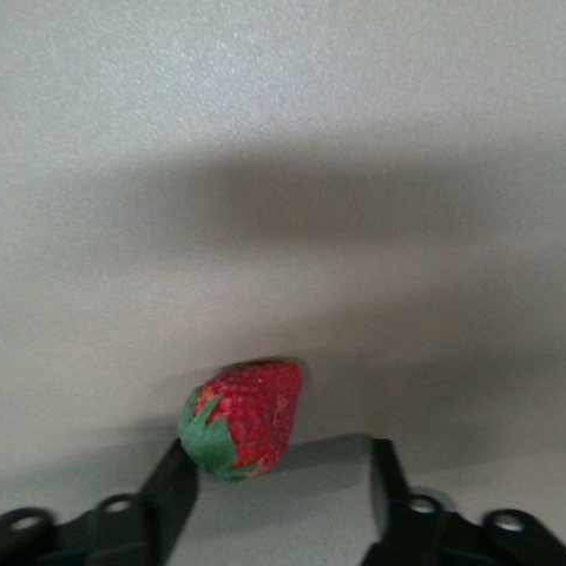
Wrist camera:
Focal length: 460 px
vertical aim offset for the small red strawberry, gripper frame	1.2 inches up.
